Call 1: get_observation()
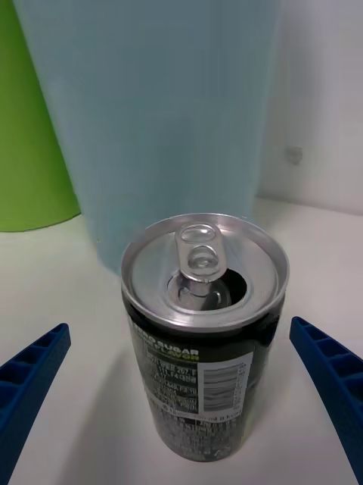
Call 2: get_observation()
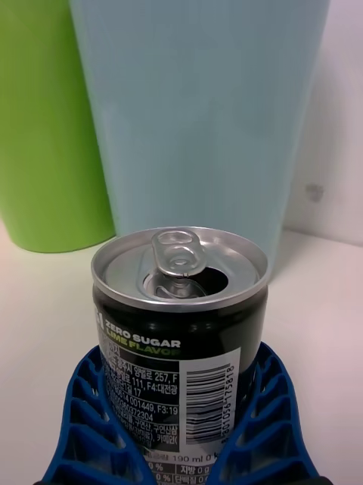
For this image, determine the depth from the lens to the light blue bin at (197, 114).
approx. 15.7 cm
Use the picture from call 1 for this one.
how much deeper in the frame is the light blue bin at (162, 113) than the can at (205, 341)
approx. 7.5 cm
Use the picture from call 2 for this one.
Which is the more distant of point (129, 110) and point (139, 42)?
point (129, 110)
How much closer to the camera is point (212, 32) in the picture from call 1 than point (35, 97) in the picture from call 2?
9.6 cm
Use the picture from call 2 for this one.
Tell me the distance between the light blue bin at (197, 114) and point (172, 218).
approx. 6.7 cm
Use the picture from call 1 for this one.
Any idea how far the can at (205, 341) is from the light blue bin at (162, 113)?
approx. 12.0 cm
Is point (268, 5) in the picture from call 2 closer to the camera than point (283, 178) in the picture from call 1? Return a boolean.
true
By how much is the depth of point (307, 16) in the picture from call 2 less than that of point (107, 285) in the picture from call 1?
8.7 cm
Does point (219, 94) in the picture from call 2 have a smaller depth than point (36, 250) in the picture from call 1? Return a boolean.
true
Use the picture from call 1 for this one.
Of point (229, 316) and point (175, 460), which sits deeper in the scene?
point (175, 460)
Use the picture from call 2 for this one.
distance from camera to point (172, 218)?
approx. 19.8 cm
